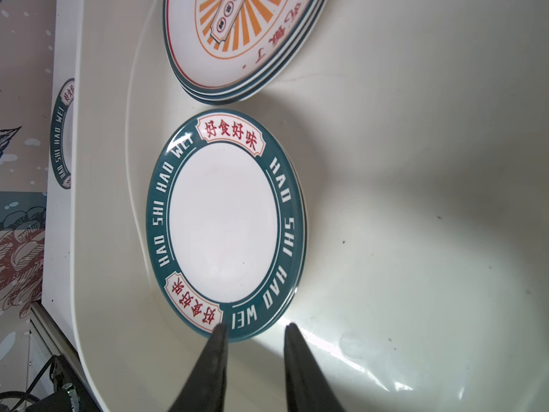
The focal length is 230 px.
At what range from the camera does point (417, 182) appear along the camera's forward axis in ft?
0.479

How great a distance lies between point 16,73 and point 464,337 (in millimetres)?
828

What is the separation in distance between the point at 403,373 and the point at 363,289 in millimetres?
49

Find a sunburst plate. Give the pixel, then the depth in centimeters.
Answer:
(233, 43), 19.4 centimeters

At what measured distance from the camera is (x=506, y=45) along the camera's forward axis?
0.126 meters

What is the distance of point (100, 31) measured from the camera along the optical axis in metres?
0.197

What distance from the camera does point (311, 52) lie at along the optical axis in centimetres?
17.6

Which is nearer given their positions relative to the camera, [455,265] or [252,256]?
[455,265]

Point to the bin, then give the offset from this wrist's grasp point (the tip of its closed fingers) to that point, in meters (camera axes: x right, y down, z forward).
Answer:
[427, 179], offset (0.098, -0.064, 0.049)

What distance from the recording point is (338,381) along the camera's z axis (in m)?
0.171

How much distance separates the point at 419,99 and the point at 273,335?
0.191 metres

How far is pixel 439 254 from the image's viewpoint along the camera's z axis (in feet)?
0.465

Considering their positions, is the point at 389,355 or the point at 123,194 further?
the point at 123,194

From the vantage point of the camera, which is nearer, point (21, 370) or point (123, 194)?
point (123, 194)

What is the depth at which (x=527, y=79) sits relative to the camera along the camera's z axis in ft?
0.405

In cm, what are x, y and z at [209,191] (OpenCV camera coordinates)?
(-6.3, -1.3, 21.4)

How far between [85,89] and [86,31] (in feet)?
0.151

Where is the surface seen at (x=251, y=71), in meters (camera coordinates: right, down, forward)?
(-0.018, -0.096, 0.173)

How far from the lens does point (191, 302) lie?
0.212 m
